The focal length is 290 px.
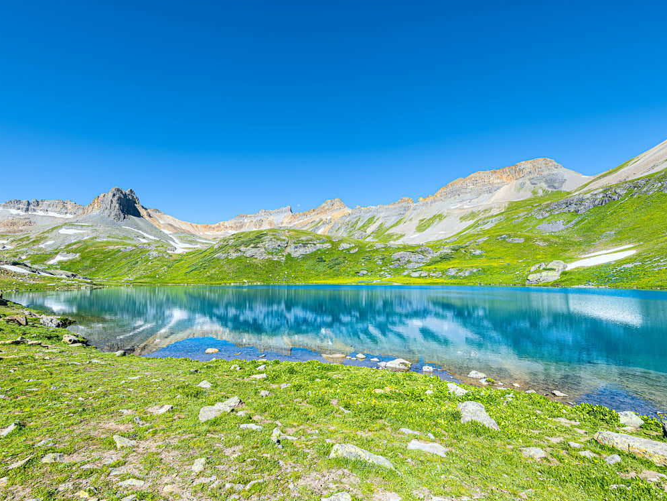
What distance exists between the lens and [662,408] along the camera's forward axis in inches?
852

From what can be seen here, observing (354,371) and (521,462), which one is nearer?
(521,462)

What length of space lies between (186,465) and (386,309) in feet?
225

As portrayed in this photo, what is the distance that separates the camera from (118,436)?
38.3ft

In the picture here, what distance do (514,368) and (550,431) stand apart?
1702cm

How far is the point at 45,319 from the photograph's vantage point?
42.2 metres

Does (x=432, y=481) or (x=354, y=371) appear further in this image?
(x=354, y=371)

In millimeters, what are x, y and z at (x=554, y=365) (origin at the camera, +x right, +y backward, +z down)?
(22849, -31569, 12165)

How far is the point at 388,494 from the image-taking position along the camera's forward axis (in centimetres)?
922

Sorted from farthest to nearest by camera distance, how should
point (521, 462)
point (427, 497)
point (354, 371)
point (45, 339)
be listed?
point (45, 339)
point (354, 371)
point (521, 462)
point (427, 497)

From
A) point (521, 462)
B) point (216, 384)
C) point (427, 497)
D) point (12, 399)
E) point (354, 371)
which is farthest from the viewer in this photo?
point (354, 371)

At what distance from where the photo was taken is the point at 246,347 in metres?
38.8

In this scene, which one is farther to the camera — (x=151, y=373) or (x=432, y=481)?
(x=151, y=373)

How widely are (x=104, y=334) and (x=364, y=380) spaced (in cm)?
4229

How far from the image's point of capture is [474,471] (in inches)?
439

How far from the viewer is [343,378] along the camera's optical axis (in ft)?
76.0

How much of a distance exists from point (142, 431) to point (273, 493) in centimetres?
770

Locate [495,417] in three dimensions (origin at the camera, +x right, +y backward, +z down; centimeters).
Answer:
(896, -1674, 947)

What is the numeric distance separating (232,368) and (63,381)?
1142cm

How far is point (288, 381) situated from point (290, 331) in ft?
91.7

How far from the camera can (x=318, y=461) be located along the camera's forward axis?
11.0m

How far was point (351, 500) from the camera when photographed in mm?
8771

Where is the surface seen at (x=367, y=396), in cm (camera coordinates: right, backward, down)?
(217, -1921, 977)
